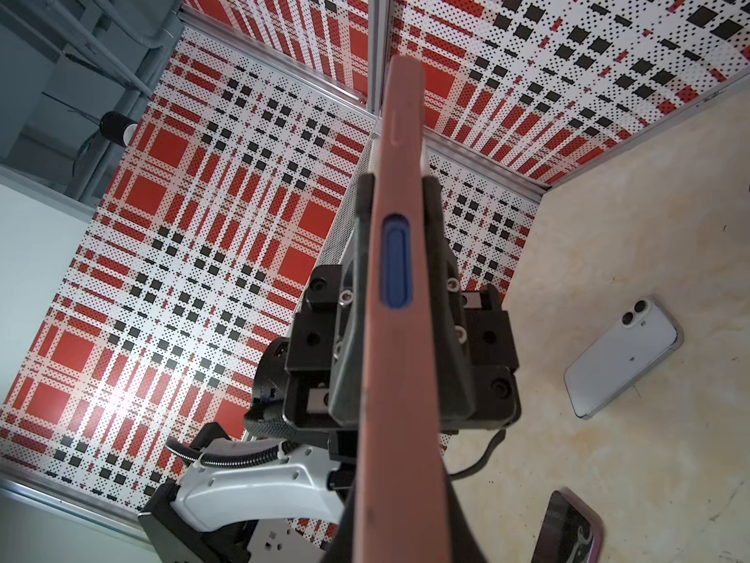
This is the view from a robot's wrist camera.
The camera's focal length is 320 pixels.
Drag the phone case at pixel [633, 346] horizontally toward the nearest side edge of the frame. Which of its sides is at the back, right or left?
left
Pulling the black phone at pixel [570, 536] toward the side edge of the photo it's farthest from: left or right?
left
